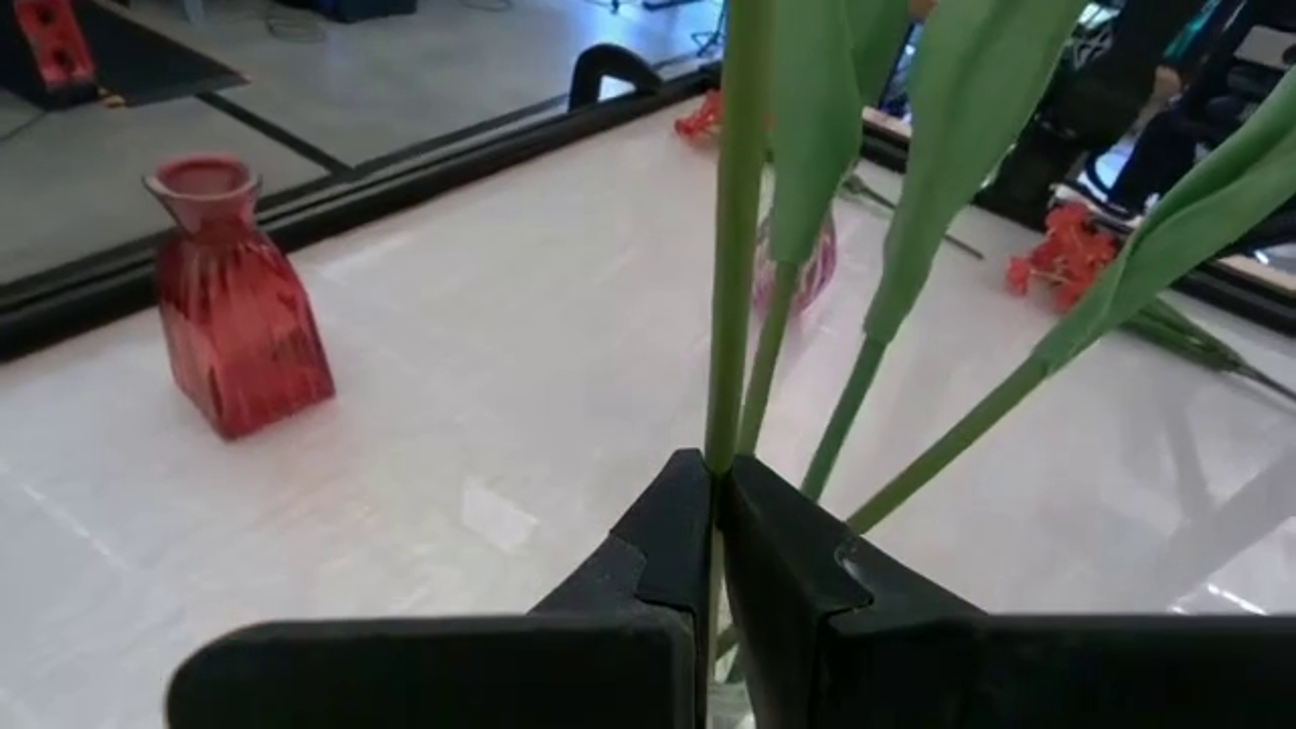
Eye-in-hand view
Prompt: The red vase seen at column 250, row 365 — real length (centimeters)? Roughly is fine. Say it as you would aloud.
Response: eleven centimetres

